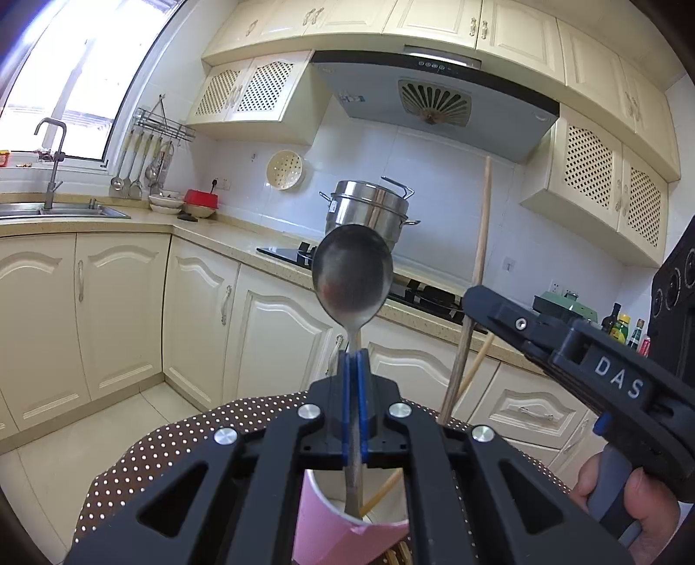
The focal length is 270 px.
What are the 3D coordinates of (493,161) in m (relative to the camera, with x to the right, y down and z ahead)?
(0.675, -0.602, 1.014)

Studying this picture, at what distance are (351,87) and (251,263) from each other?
0.831 meters

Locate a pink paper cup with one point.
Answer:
(323, 527)

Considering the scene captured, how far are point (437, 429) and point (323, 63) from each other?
109.0cm

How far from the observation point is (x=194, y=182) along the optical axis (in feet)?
4.706

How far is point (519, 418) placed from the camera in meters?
0.599

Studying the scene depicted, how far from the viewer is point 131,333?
81.5 centimetres

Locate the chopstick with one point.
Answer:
(480, 243)

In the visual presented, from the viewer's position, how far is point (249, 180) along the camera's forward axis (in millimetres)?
1412

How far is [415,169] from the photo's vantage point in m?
1.137

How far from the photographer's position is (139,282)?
802 millimetres

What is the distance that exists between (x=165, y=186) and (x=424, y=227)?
1.490 metres

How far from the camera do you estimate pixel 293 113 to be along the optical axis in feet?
3.348

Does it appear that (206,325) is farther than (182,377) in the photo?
No

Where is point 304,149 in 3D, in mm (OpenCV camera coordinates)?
(-246, -761, 1290)

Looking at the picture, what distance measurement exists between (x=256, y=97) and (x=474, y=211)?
1.184 m

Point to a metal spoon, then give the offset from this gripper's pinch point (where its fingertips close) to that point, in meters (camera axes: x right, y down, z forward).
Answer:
(353, 278), offset (0.002, -0.041, 0.003)

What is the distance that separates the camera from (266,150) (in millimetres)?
1354

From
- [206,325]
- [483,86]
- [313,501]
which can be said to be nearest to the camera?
[313,501]

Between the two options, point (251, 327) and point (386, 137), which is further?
point (386, 137)
